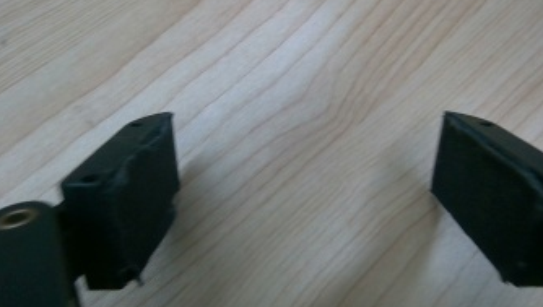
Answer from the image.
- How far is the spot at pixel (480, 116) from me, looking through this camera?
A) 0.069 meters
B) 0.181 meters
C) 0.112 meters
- C) 0.112 meters
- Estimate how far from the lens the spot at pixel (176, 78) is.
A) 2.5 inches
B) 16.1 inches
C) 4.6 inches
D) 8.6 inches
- C) 4.6 inches
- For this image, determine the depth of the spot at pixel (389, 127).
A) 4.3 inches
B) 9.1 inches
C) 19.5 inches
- A) 4.3 inches
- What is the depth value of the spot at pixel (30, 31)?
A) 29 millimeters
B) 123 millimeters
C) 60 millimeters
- B) 123 millimeters
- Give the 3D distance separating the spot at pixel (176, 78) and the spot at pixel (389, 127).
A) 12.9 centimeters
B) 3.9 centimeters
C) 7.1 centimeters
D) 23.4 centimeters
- C) 7.1 centimeters
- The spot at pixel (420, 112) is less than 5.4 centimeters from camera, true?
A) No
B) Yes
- A) No
